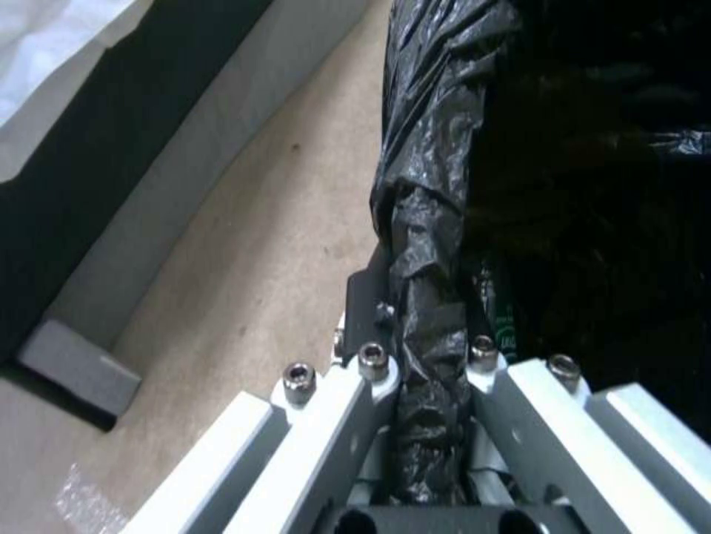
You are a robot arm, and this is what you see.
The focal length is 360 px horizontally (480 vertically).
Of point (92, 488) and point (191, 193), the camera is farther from point (191, 193).
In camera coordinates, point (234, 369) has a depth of 53.1 centimetres.
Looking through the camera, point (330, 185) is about 67.0 centimetres away.
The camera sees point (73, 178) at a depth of 49.0 centimetres.
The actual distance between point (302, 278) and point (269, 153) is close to 29.8 centimetres.
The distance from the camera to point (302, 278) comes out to 58.0 centimetres.
